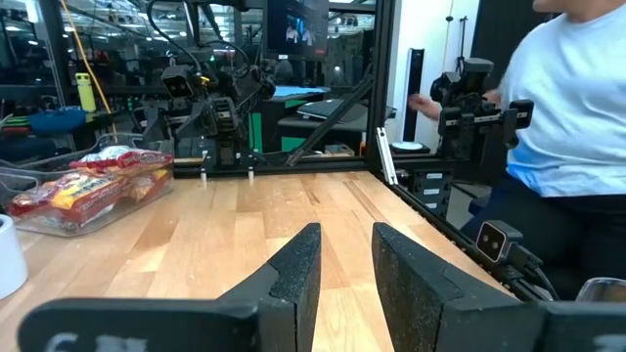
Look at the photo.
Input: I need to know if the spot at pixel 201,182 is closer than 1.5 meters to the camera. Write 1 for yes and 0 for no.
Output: 1
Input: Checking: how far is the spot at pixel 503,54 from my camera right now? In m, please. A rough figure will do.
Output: ~2.65 meters
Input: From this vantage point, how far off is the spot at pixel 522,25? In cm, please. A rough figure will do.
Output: ~247 centimeters
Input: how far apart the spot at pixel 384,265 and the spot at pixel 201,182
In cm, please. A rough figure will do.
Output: ~70 centimeters
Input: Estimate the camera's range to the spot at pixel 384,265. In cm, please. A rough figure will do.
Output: ~9 centimeters
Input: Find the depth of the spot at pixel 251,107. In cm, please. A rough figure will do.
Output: ~83 centimeters
